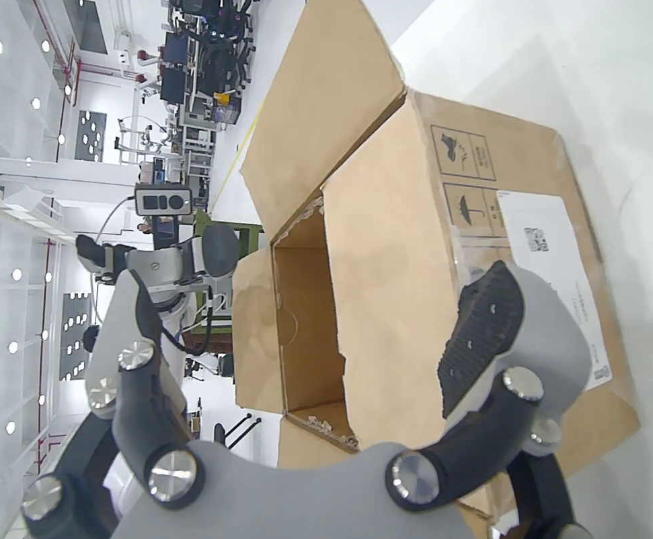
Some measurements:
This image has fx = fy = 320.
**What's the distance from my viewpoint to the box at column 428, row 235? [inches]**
I'd say 7.2 inches.

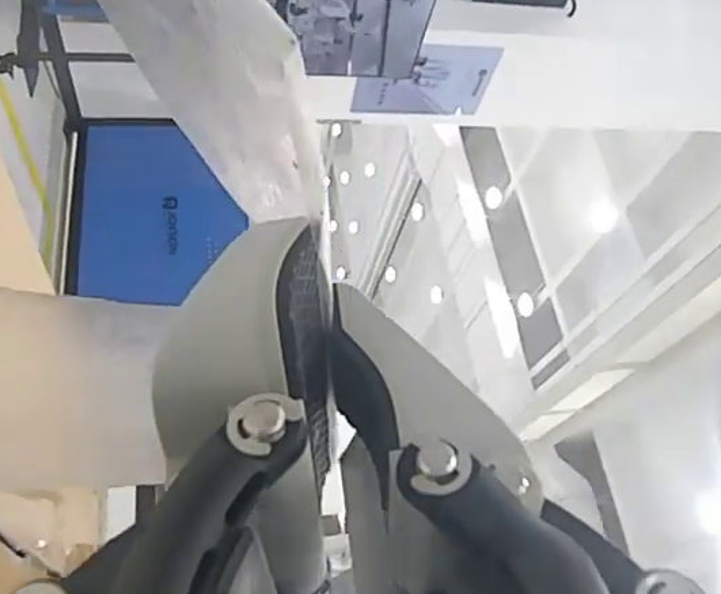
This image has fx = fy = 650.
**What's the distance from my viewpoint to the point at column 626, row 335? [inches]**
I'd say 201.1 inches.

